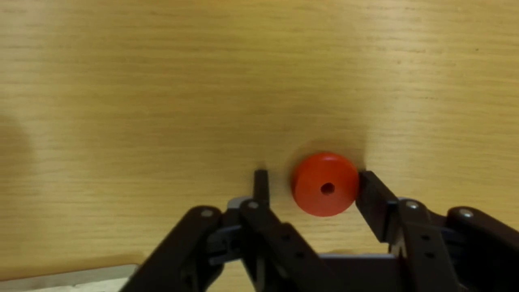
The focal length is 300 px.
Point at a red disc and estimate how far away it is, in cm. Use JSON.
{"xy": [325, 175], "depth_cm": 15.9}
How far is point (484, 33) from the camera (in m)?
0.14
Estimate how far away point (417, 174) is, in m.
0.17
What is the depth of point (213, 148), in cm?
16.0
